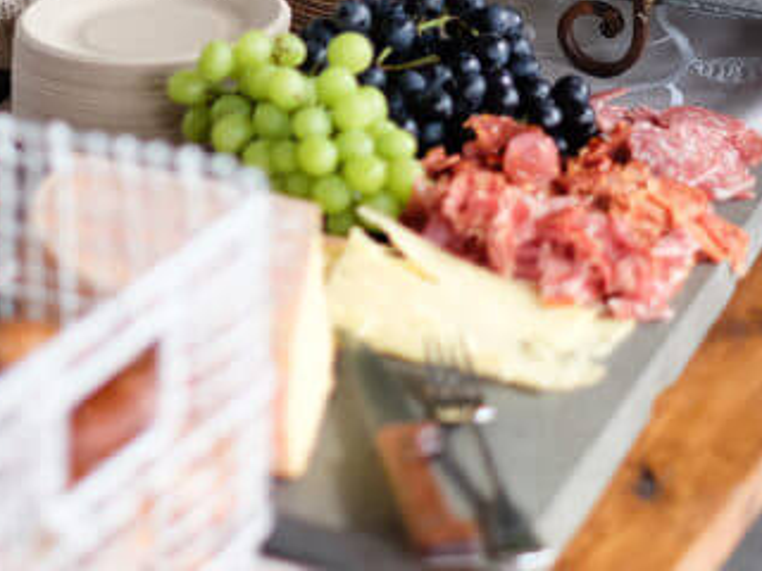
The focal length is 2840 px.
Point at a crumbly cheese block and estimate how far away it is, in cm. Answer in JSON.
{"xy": [465, 312], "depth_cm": 157.2}
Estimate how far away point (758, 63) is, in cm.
192.4
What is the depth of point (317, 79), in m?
1.646
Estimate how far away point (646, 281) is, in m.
1.582
